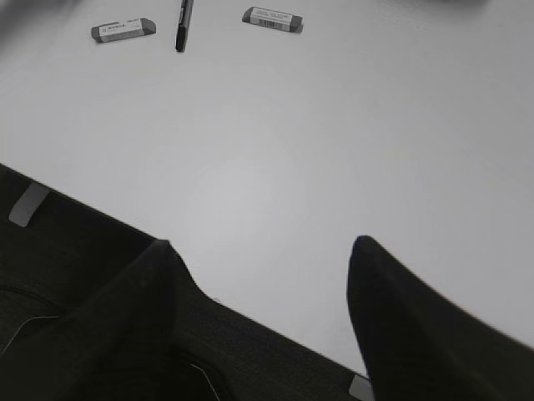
Operator: Align with the pen: left or right?
Options: left | right
Robot: left
Operator: What left-right shift would put the TCP in line with the eraser at pixel (282,21)?
Options: left by 2.6 cm | right by 2.6 cm
Robot: right by 2.6 cm
Operator: Ignoring left-right and up-down, how far ahead of the fingers along the approach axis is the eraser at pixel (282,21)?
Options: 17.5 cm | 36.6 cm | 76.6 cm | 160.2 cm
Robot: 36.6 cm
Operator: Homework: in the wrist camera image, how far above or below the gripper axis is the eraser at pixel (282,21)?
Options: down by 5.1 cm | up by 5.1 cm
Robot: up by 5.1 cm
Operator: How far does the pen lie from the point of view of this shot?
Options: 44.4 cm | 81.5 cm
Robot: 44.4 cm
